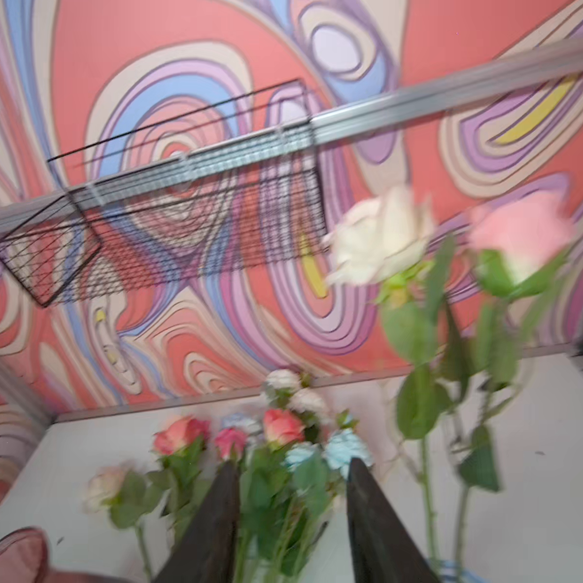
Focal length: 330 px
Q1. Would it be a mistake to say the pale blue bloom located at 346,446 is farther from the camera than the cream-white bloom located at 378,239?
A1. No.

Q2. Viewed upside down, would the pale blue bloom located at 346,446 look higher in the photo than the cream-white bloom located at 378,239?
A2. Yes.

Q3. If both were identical tools, which would look smaller to this wrist camera, the pale blue bloom located at 346,446 or the cream-white bloom located at 378,239?
A3. The pale blue bloom.

